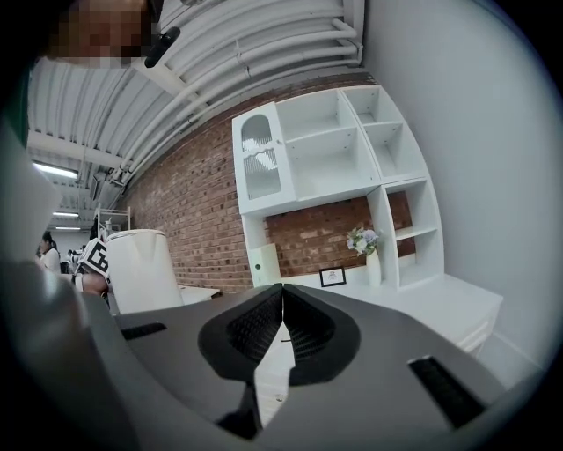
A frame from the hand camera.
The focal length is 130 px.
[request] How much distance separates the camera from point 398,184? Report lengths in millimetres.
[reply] 500 millimeters
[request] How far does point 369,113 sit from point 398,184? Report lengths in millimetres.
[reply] 732 millimeters
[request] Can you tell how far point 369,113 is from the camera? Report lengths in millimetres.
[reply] 761 millimeters
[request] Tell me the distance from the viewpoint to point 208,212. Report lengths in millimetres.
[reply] 1173 millimeters
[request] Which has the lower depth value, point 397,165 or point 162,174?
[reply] point 397,165
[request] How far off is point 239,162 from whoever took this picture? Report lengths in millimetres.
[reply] 708 millimeters
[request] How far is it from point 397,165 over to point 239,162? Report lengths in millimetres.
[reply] 1012 millimeters
